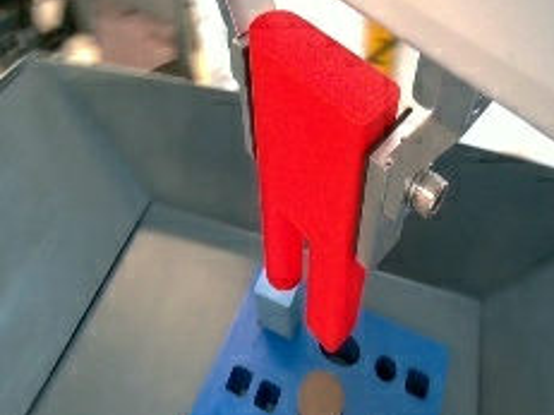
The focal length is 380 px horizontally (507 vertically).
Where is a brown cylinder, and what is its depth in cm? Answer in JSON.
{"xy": [320, 397], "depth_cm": 32.6}
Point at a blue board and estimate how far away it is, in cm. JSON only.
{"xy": [245, 404], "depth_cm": 37.7}
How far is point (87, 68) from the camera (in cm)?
49.2
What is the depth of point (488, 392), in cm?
41.1
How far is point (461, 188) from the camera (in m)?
0.421
